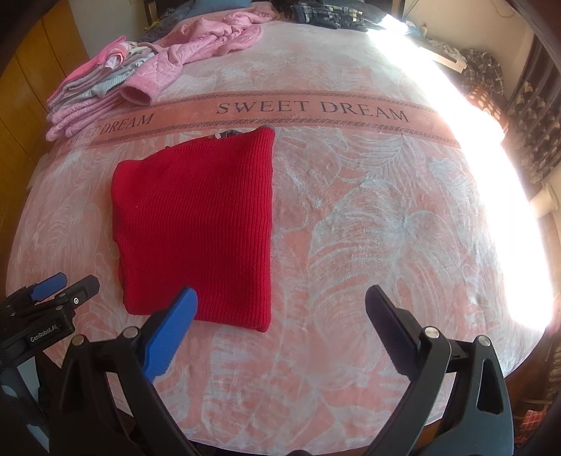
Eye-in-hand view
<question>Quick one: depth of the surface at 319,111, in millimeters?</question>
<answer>375 millimetres</answer>
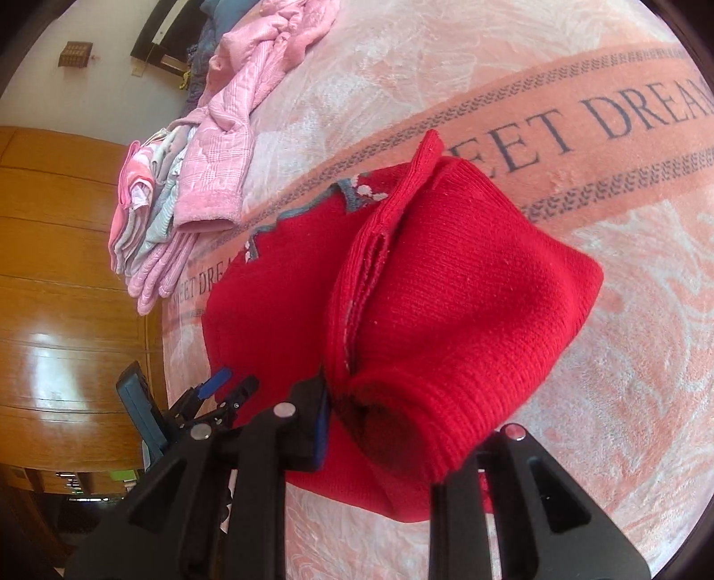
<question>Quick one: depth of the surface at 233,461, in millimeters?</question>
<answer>68 millimetres</answer>
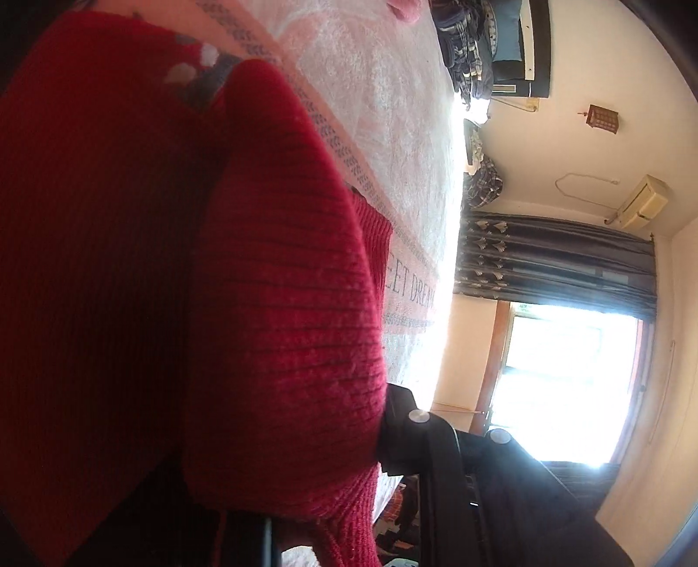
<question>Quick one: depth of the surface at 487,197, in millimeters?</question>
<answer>2016 millimetres</answer>
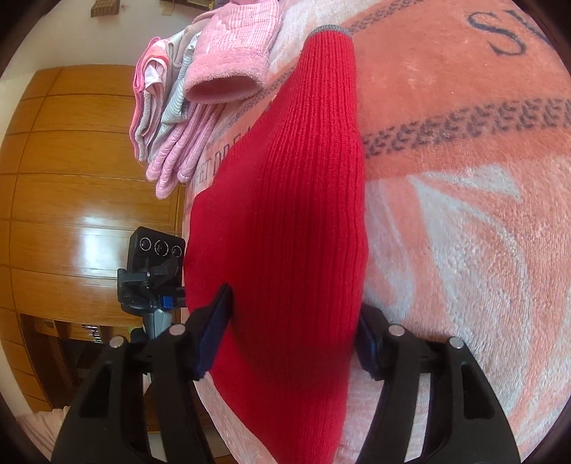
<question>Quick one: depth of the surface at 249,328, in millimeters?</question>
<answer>104 millimetres</answer>
